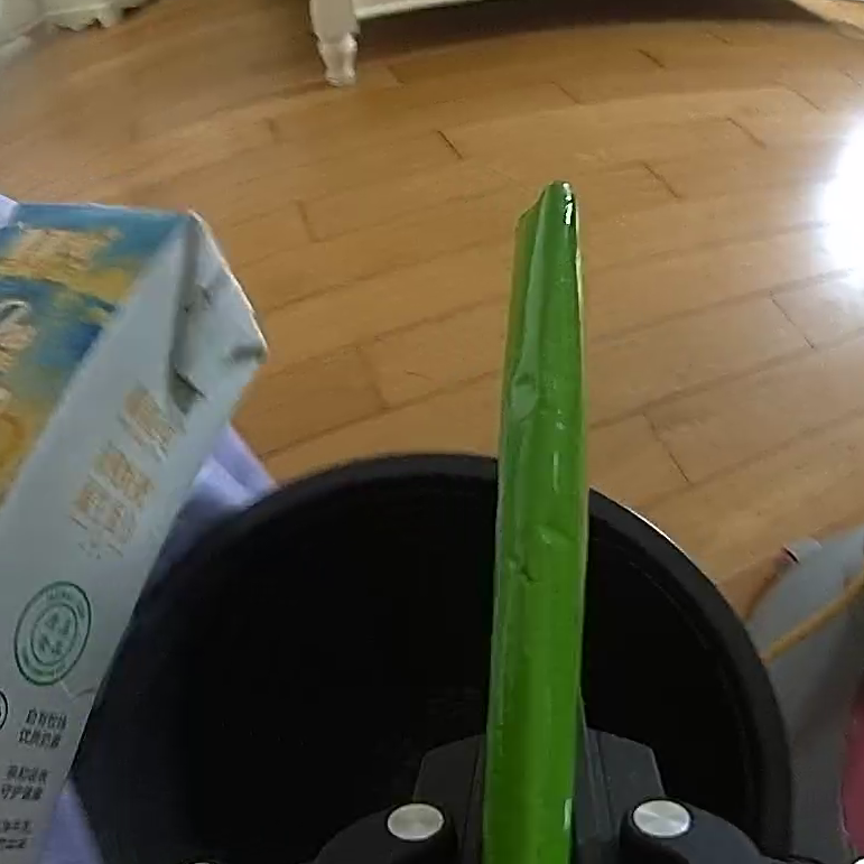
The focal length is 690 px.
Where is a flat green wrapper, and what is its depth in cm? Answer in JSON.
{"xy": [542, 557], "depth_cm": 7.8}
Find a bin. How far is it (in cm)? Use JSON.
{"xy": [352, 624], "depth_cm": 32.6}
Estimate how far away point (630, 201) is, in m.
1.061
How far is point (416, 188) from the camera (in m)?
1.049
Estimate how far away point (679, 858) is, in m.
0.072
